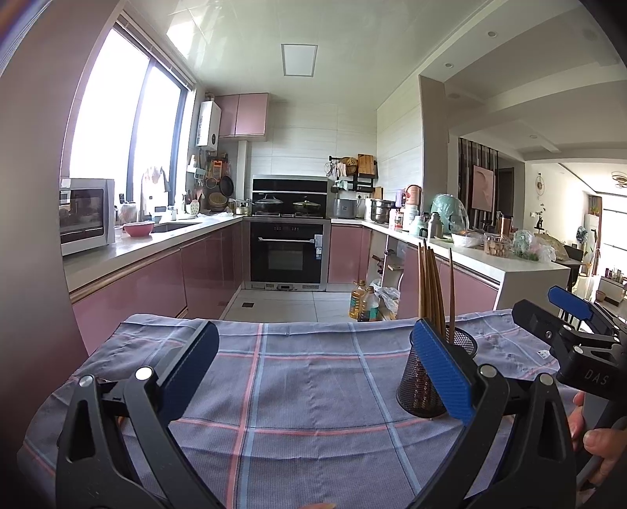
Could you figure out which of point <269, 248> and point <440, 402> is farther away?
point <269, 248>
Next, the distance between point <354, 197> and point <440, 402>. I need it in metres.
2.91
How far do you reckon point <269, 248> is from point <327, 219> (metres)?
0.67
